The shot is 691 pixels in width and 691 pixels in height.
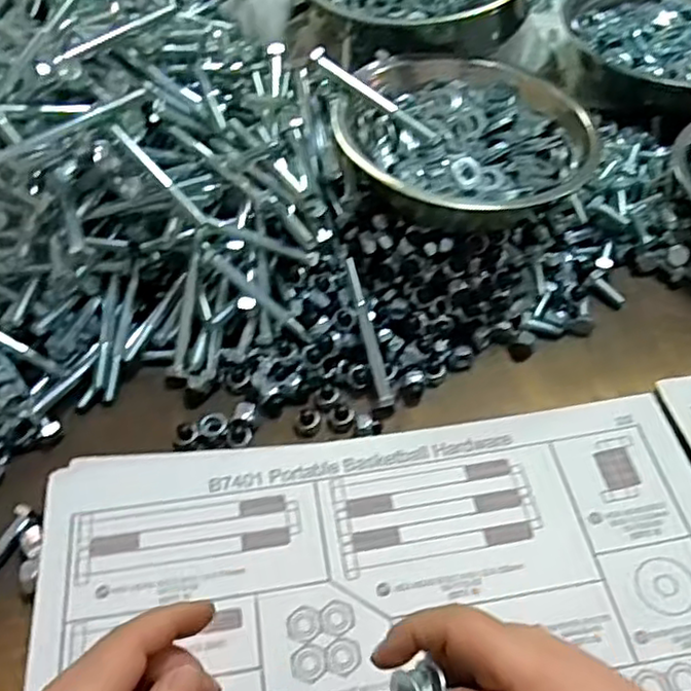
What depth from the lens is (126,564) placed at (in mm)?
382

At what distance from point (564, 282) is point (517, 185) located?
81 mm

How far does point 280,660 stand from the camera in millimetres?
352

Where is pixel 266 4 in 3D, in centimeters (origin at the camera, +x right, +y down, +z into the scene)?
(-7.5, -32.3, 64.7)

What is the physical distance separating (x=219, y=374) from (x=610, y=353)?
285mm

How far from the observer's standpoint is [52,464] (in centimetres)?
44.9

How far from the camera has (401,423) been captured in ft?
1.536

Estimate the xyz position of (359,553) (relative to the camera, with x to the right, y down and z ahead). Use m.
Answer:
(0.008, 0.118, 0.386)

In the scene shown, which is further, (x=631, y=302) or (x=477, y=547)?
(x=631, y=302)

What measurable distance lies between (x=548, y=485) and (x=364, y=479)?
0.110m

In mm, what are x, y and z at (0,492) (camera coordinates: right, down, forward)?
(-225, 96, 445)

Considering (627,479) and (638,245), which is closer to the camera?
(627,479)

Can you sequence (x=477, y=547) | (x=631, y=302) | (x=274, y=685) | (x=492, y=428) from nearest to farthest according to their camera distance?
(x=274, y=685)
(x=477, y=547)
(x=492, y=428)
(x=631, y=302)

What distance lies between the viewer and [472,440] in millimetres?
428

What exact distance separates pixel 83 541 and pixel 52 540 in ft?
0.056

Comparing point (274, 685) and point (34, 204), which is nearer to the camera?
point (274, 685)

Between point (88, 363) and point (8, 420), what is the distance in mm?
64

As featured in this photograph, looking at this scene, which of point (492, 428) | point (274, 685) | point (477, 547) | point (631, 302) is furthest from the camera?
point (631, 302)

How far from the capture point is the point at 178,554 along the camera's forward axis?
15.19 inches

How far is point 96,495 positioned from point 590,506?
29.2 centimetres

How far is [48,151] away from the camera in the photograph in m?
0.443

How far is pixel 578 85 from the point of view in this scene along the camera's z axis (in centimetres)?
69.3

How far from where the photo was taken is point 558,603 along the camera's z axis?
367 millimetres
